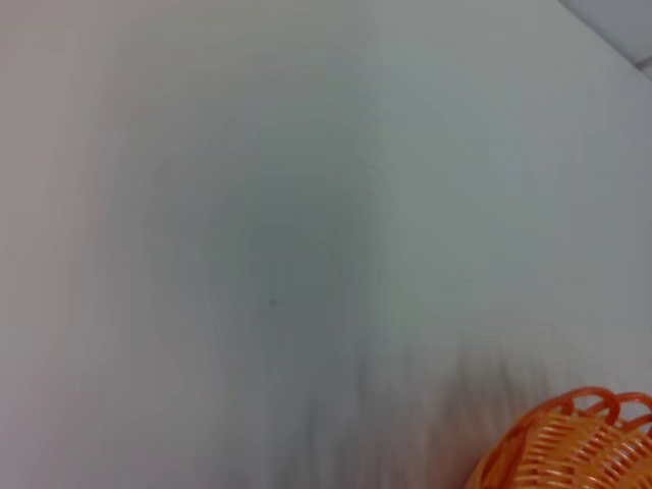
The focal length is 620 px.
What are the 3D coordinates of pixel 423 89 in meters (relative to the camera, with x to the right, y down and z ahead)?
(0.047, -0.071, 0.279)

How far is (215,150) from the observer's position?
0.191 meters

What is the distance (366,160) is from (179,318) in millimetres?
105

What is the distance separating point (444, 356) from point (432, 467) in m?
0.041

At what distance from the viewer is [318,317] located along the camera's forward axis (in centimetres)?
19.8

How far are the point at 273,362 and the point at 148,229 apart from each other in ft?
0.172

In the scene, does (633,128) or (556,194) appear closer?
(556,194)

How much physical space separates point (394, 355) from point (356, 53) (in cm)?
12.4

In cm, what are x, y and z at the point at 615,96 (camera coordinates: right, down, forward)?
(20.9, -10.7, 44.2)

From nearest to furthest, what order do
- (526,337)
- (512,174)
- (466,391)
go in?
(466,391), (526,337), (512,174)

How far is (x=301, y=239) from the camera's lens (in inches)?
8.00

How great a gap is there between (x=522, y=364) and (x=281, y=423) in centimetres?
13.0

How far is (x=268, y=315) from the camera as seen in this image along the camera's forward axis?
0.185 meters

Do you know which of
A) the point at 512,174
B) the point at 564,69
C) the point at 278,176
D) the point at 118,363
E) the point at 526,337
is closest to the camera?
the point at 118,363

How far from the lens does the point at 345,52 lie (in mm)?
250

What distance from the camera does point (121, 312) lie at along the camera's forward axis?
15.5 centimetres

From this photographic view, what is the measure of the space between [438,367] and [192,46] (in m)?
0.140

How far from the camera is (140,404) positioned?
0.151 m

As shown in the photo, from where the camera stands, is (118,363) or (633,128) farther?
(633,128)

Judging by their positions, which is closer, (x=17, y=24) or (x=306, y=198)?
(x=17, y=24)

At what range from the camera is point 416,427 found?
212 millimetres

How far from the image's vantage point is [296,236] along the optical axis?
20.3 centimetres

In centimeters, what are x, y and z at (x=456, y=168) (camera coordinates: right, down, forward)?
(6.2, -3.5, 27.8)
